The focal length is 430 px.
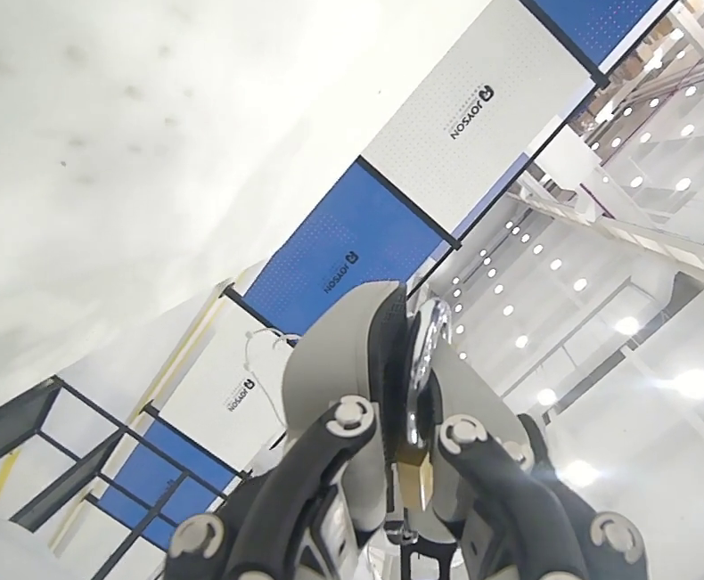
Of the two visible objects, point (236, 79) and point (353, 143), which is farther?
point (353, 143)

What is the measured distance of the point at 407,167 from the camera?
312.6 centimetres

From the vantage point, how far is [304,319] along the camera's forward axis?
12.361 feet

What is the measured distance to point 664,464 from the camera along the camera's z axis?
263.32 inches

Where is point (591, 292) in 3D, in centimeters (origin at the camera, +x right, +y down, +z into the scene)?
(581.0, 2.4, 969.9)

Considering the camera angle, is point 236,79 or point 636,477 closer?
point 236,79

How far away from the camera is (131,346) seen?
3010 millimetres

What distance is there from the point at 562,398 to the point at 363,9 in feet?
34.83

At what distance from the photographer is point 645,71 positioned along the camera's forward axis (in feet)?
35.33

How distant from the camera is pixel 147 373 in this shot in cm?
402.5

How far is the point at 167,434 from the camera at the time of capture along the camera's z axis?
4.54 metres

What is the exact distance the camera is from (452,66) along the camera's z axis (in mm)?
2862

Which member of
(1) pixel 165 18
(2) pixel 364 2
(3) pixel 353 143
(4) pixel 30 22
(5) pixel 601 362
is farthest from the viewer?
(5) pixel 601 362

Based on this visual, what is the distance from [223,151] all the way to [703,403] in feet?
30.57

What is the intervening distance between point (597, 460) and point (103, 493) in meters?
8.43

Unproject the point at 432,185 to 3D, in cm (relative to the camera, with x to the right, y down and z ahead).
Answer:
(58.6, -75.6, 311.8)

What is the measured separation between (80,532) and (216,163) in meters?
5.89
